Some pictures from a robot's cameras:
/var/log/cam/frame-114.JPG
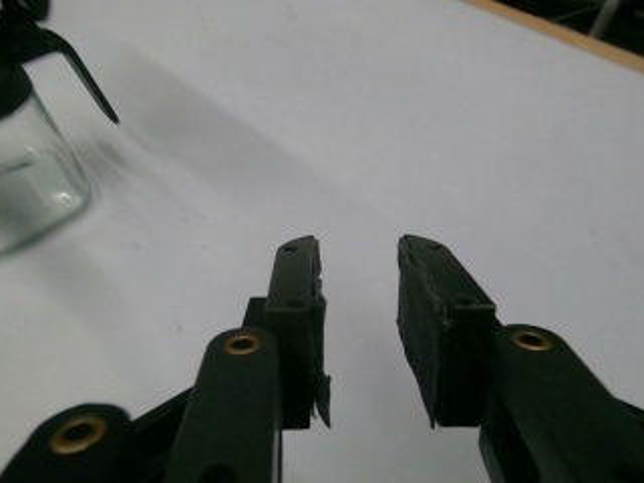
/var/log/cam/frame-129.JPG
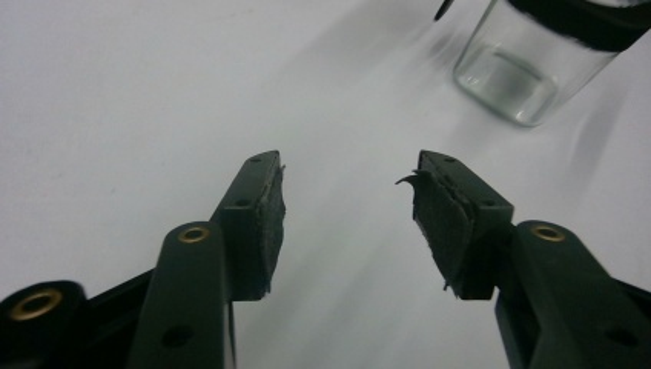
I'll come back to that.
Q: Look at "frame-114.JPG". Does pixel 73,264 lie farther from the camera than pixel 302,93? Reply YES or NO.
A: NO
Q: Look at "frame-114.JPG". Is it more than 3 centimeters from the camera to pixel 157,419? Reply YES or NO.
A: YES
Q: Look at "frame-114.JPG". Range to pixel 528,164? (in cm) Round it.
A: 27
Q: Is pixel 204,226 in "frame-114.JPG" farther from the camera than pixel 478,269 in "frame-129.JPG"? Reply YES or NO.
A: YES
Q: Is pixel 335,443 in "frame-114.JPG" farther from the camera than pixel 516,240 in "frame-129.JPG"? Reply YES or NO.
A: YES
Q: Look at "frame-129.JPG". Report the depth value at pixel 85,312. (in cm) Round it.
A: 6
